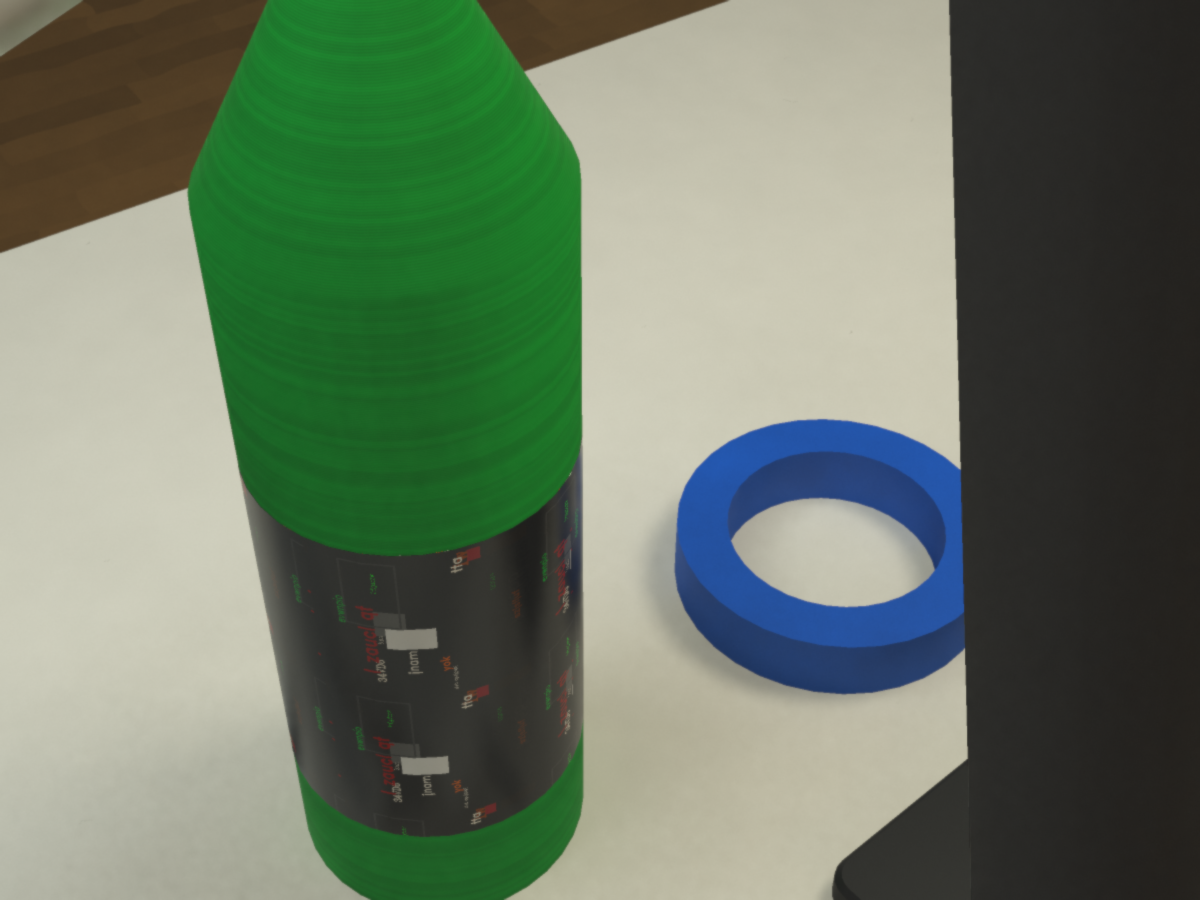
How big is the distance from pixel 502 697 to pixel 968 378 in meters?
0.291

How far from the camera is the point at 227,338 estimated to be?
38.3 cm

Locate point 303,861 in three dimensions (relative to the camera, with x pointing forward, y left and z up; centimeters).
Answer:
(52.4, 9.1, -12.6)

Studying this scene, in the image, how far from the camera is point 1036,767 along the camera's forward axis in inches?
7.88

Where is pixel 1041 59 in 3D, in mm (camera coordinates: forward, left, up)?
(145, -37, 33)

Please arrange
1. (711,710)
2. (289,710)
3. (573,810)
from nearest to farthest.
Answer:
(289,710) → (573,810) → (711,710)

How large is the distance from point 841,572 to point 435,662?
0.729ft

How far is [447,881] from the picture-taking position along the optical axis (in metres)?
0.500

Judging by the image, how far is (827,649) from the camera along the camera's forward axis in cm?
55.8

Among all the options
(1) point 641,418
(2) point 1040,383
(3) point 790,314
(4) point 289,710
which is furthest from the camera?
(3) point 790,314

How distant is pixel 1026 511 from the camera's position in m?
0.177

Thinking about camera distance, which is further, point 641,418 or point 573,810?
point 641,418

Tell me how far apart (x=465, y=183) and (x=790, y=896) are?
26.4 cm

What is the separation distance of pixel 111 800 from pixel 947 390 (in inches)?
13.98

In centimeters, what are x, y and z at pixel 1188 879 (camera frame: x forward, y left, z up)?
(20.3, -7.0, -5.1)

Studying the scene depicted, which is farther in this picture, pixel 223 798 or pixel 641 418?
pixel 641 418

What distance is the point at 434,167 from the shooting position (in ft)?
1.144

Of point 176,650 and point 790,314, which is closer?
point 176,650

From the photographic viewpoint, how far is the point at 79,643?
0.588 meters

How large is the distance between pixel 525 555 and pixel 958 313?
0.257 metres

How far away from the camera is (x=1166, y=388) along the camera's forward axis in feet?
0.520

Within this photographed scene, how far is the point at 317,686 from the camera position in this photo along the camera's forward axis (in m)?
0.452

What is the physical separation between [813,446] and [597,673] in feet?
0.395
